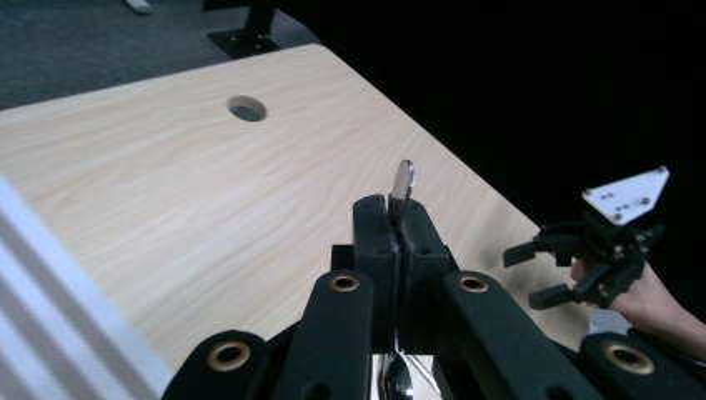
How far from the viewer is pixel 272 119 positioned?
1.526 ft

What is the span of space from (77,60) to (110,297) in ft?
4.555

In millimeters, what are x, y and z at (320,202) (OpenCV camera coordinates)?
(-37, 2, 412)

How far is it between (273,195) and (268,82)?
204 mm

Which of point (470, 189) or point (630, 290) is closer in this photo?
point (630, 290)

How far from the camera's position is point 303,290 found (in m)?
0.336

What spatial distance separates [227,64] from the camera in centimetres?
49.4

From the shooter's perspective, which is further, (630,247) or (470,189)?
(470,189)

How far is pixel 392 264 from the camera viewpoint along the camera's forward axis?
8.0 centimetres

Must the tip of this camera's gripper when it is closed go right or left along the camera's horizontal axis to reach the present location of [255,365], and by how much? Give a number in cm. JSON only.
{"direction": "left", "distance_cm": 2.4}

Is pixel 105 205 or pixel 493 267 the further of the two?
pixel 493 267

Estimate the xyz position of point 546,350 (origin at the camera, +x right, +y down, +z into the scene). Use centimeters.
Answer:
(2.9, 2.2, 5.4)

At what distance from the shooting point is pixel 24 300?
0.243m

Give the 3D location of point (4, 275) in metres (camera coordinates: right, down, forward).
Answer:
(-0.239, 0.052, 0.246)

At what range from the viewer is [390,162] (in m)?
0.515

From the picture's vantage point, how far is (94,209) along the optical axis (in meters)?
0.299

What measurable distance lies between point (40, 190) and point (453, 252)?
42.0 cm

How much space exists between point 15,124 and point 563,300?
54.6 centimetres

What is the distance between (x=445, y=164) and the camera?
573 millimetres

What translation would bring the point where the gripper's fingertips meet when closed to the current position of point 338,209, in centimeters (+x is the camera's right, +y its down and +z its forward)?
(-2.6, 0.3, 30.5)

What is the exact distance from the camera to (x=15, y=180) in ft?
0.941

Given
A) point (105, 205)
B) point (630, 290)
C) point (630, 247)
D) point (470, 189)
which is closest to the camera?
point (105, 205)

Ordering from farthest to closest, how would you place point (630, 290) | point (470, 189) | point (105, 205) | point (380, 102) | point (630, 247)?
point (380, 102)
point (470, 189)
point (630, 290)
point (630, 247)
point (105, 205)

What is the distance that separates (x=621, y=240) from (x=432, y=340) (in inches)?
15.58

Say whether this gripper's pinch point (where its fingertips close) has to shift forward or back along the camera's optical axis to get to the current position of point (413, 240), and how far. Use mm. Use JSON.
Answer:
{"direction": "back", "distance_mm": 30}

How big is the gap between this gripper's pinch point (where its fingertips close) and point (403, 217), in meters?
0.021

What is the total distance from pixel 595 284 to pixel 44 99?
4.827 ft
